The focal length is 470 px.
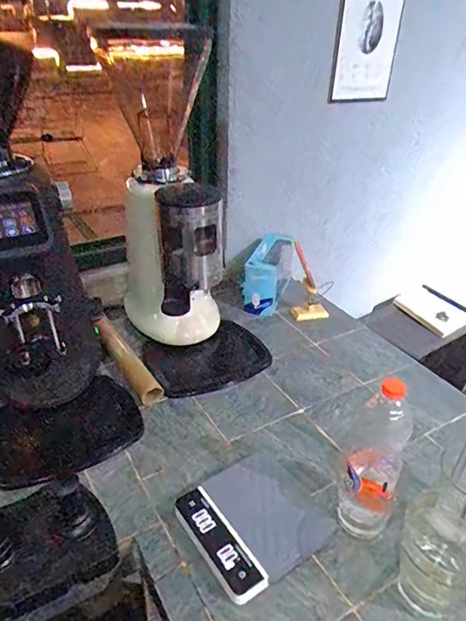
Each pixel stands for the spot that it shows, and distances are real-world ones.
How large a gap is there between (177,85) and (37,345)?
53.4 centimetres

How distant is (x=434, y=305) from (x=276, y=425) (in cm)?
109.4

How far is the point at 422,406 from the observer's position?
85.9cm

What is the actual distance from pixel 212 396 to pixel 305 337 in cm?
26.9

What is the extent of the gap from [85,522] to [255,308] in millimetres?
636

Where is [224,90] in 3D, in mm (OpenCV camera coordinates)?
(-18, -502, 1075)

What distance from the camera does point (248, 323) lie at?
1134mm

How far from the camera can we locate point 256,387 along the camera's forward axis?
35.91 inches

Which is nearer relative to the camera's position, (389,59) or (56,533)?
(56,533)

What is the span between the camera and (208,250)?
2.893ft

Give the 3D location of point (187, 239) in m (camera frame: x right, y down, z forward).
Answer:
(-0.085, -0.131, 0.875)

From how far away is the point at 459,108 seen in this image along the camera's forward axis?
1.61 metres

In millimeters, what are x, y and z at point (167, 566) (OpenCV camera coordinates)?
(-84, 329, 606)

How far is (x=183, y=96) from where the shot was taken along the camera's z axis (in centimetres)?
87.5

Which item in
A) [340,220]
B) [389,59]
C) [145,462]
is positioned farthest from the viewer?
[340,220]

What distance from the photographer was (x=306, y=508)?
65.7 centimetres

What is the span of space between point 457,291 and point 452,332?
100.6 centimetres

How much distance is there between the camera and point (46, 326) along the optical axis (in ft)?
2.66

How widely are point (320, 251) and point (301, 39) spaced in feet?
1.97

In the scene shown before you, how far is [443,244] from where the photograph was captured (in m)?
2.17

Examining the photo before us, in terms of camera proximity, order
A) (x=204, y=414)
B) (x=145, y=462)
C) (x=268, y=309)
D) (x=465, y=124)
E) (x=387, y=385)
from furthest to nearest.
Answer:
(x=465, y=124) → (x=268, y=309) → (x=204, y=414) → (x=145, y=462) → (x=387, y=385)

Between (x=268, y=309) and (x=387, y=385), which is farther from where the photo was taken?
(x=268, y=309)

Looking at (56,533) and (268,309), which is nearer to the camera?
(56,533)
